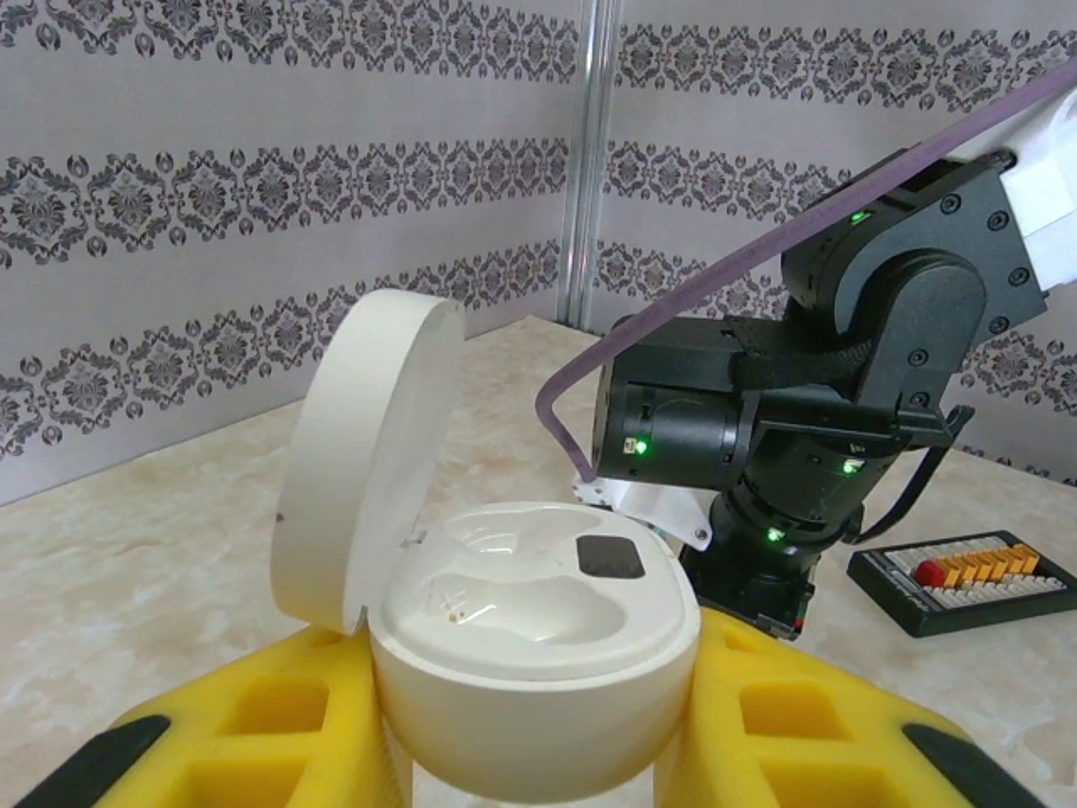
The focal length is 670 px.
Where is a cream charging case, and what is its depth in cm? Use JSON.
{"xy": [532, 623], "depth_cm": 7.7}
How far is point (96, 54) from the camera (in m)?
0.45
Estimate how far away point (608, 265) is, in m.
0.94
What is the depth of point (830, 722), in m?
0.07
